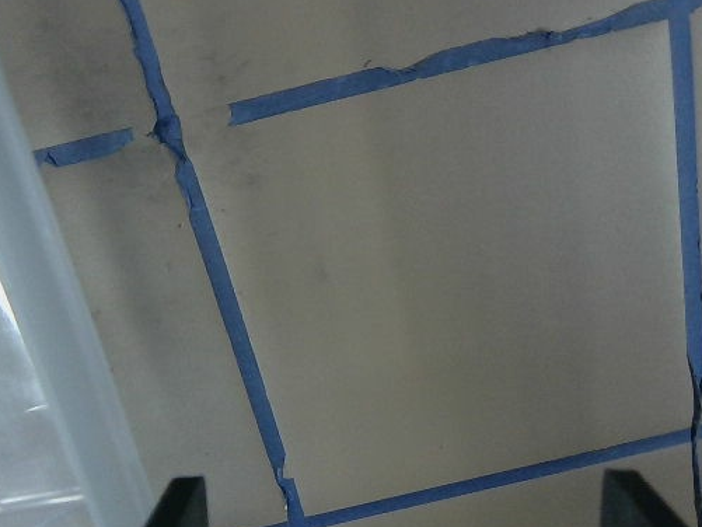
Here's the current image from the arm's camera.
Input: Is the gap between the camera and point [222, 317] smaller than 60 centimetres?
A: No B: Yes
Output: B
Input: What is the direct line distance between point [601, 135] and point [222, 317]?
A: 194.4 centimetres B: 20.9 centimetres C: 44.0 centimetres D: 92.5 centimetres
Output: B
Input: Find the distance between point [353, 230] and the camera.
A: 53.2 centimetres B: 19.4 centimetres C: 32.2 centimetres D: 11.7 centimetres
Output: C
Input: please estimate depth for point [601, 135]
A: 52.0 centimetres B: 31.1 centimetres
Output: B
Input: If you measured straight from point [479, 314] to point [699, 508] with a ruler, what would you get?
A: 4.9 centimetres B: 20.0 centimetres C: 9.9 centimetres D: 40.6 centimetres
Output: B
